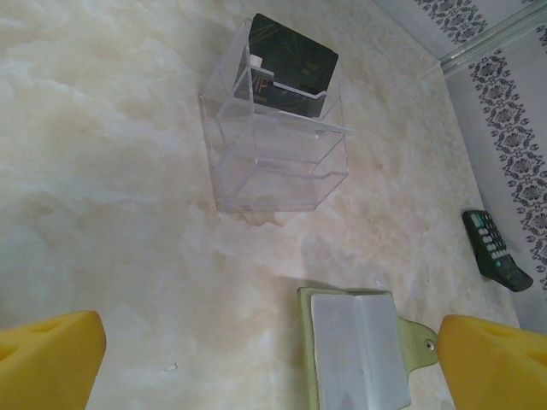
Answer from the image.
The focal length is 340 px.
The blackish credit card seen at (x=291, y=67) and the olive-green card holder seen at (x=355, y=350) are 227 millimeters apart.
The estimated distance from point (x=179, y=326) to point (x=283, y=131) is 183 millimeters.
The blackish credit card seen at (x=291, y=67) and point (x=179, y=326) differ in depth, and the closer of them is point (x=179, y=326).
Straight-line distance, the black calculator seen at (x=496, y=248) to point (x=520, y=264): 168 millimeters.
Relative to the camera, the olive-green card holder seen at (x=355, y=350) sits at a depth of 268 millimeters.
